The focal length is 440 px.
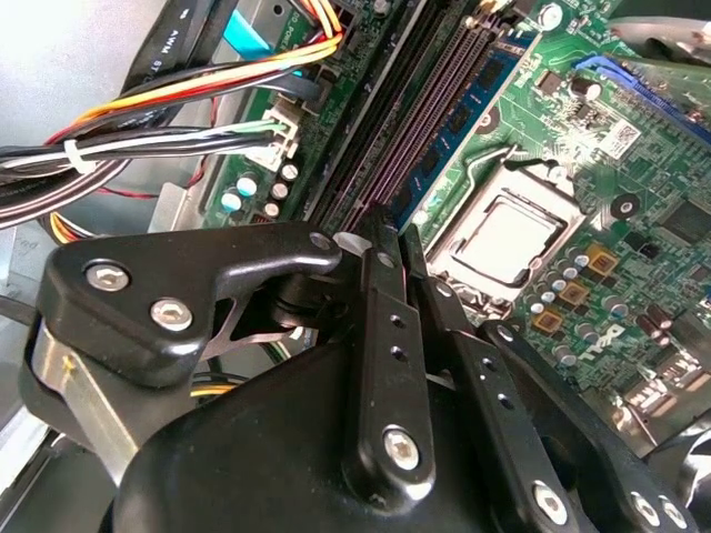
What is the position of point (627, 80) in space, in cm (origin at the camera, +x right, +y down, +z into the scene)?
(9.2, -6.1, 14.6)

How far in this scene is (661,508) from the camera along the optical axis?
0.08 m

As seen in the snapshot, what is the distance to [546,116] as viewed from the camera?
0.17 m

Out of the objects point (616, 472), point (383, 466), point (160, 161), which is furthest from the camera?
point (160, 161)

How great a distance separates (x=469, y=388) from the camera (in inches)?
3.48

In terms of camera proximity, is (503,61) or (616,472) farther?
(503,61)

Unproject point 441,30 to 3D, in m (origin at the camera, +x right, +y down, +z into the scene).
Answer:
(0.029, -0.077, 0.145)

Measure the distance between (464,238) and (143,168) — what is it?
0.466 feet

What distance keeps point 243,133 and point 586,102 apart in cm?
12.5

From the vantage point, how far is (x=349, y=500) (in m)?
0.06

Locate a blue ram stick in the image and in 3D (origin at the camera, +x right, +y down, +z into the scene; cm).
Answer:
(457,127), at (3.6, -4.7, 15.3)

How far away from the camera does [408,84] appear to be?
0.15m

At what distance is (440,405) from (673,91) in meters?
0.12

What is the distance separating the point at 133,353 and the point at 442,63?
13.4 centimetres

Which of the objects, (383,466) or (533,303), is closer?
(383,466)

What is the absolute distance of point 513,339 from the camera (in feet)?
0.40

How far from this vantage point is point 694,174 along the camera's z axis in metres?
0.18

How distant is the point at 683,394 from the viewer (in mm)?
225
